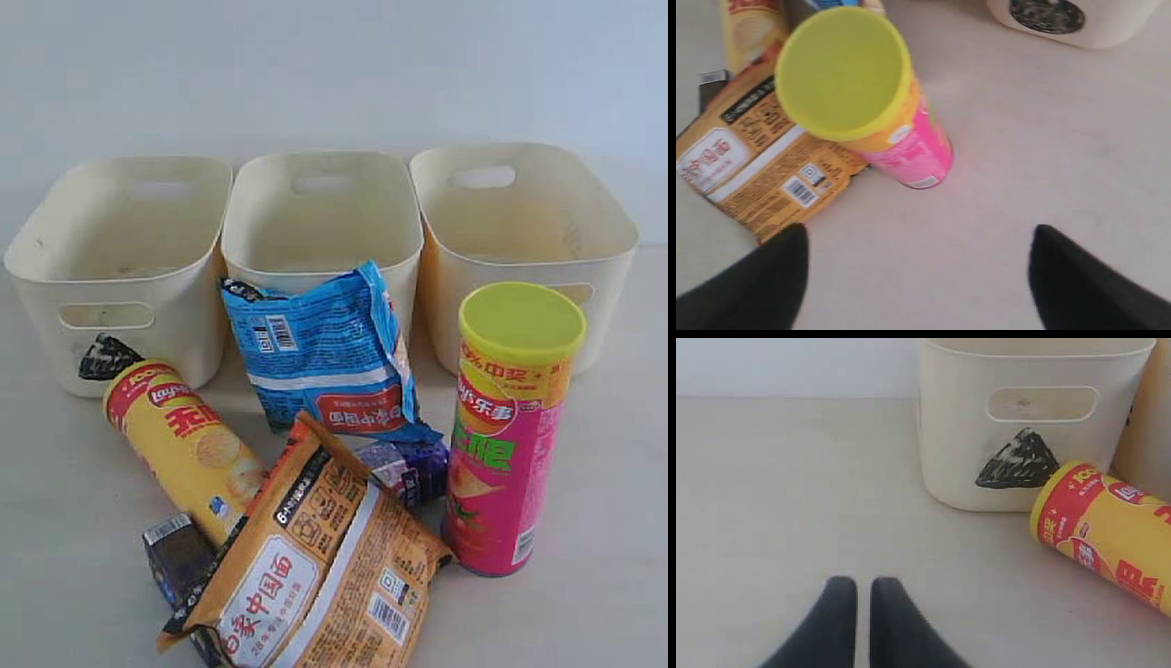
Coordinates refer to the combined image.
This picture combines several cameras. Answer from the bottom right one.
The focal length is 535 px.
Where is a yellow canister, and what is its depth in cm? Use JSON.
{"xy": [1135, 549], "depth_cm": 34.4}
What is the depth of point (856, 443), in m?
0.58
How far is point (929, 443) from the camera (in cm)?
46.2
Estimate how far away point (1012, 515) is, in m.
0.47
